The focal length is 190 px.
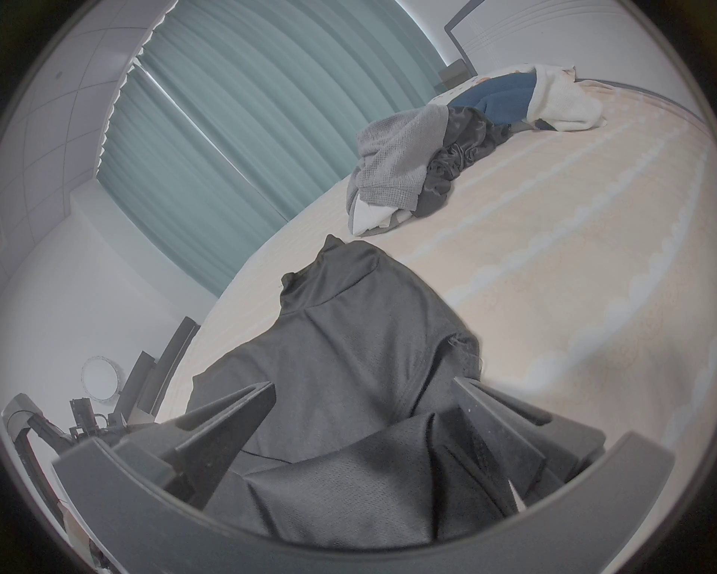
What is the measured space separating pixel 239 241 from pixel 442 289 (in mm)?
2011

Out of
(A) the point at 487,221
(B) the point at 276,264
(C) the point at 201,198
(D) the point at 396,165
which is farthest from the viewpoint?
(C) the point at 201,198

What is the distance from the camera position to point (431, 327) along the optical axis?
0.12 meters

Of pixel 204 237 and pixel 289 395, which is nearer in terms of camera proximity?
pixel 289 395

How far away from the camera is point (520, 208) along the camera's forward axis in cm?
14.6

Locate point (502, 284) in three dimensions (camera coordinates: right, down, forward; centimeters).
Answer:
(10.4, -0.2, 11.9)

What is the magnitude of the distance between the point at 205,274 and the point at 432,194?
2.61 metres

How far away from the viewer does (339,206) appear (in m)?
0.58

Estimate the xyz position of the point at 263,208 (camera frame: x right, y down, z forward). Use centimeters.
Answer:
(-80.6, -66.9, 147.5)

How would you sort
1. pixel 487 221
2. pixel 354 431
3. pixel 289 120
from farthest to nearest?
pixel 289 120, pixel 487 221, pixel 354 431

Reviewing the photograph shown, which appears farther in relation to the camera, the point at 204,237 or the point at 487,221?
the point at 204,237

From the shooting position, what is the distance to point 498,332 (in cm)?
10.3

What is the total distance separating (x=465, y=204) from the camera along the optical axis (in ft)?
0.67

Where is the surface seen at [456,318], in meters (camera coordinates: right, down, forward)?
(0.066, 0.021, 0.120)

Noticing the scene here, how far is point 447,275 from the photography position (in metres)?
0.16

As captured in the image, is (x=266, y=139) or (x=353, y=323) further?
(x=266, y=139)

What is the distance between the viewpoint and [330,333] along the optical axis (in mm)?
193

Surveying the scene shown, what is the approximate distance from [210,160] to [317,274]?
1.76 metres

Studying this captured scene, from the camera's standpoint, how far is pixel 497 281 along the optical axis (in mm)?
123

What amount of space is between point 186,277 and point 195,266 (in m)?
0.27

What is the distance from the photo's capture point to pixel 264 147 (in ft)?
3.79

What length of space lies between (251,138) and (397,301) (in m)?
1.68

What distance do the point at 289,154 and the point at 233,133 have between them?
49.4 centimetres
